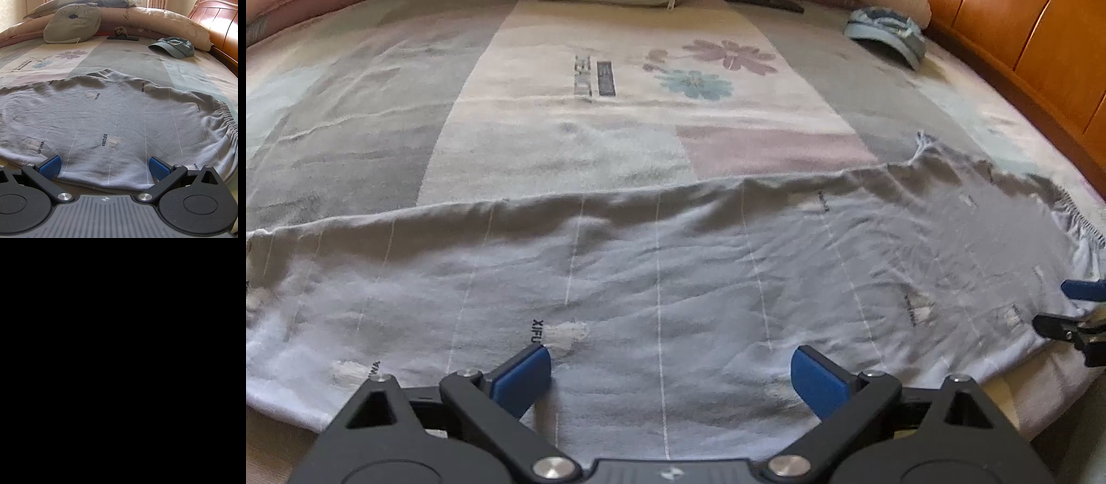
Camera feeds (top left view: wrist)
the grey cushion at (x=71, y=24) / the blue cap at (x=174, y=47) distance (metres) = 0.508
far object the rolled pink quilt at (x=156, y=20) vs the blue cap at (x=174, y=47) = rolled pink quilt
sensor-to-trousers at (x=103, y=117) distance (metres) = 0.193
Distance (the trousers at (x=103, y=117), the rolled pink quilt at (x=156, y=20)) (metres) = 0.789
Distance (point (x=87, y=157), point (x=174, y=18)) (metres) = 0.949
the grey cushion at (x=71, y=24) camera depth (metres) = 0.543
